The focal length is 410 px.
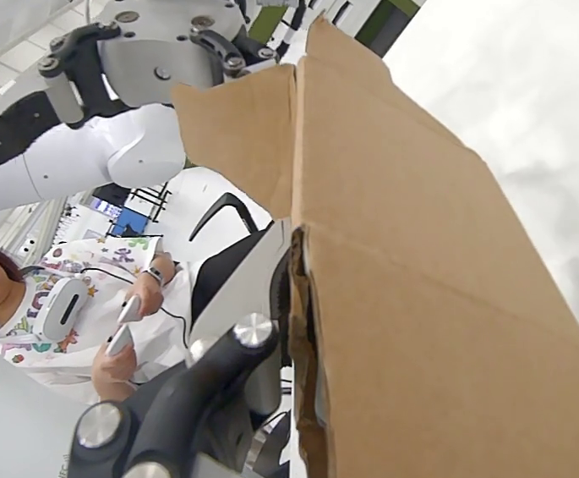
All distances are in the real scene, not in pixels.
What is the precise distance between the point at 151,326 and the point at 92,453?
0.907 meters

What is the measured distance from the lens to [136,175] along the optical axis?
54.0 cm

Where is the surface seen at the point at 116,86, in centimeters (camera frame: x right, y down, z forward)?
(-9.0, -7.9, 20.7)

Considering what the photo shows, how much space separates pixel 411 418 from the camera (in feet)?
0.222

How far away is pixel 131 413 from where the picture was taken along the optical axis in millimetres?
76

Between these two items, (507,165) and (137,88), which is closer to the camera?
(137,88)

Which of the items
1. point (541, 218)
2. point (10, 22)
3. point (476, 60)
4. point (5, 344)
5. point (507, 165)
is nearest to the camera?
point (541, 218)

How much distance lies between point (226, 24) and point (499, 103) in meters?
0.255

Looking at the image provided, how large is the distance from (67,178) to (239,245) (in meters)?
0.480

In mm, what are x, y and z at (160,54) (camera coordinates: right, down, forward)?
(-63, -90, 193)

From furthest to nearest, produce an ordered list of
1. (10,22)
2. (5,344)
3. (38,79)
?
(10,22), (5,344), (38,79)

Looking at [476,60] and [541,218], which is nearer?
[541,218]

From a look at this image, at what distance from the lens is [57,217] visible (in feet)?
19.051

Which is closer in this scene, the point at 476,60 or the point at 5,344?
the point at 476,60

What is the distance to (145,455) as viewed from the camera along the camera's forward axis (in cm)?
6.6

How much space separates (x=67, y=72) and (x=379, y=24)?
1062 mm

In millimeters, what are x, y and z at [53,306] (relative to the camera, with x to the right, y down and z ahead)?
(-522, 146, 923)

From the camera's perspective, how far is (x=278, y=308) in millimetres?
92

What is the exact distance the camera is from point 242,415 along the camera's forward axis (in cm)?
8.3

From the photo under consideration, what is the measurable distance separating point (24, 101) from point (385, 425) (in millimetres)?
198

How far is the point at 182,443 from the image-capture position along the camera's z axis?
0.224 feet

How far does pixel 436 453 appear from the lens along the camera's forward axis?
6.5cm

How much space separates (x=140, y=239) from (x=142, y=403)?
112.4 cm
